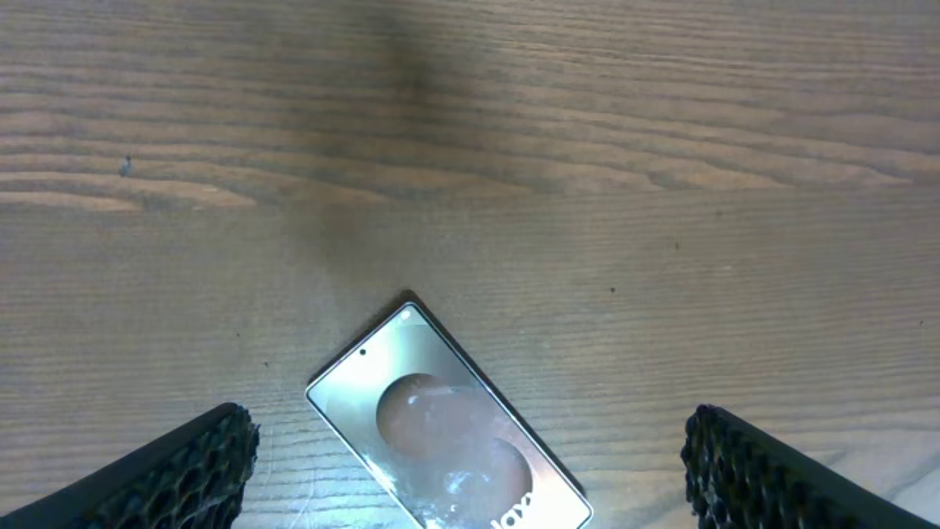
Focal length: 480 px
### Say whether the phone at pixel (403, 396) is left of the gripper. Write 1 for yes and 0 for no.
1

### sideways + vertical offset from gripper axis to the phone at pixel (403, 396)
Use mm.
left by 38 and down by 106

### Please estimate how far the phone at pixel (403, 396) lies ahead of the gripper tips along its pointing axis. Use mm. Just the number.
131

